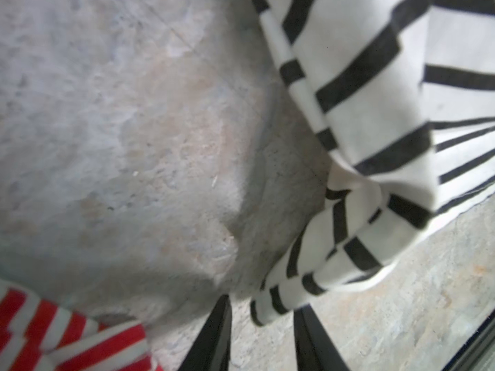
How far left or right should I steer the arm to line up with the striped cloth at pixel (438, 58)? Give it in millimeters.

Right: 41 millimetres

Looking through the wrist camera, do I go up or down to face the striped cloth at pixel (438, 58) head-on?

Up

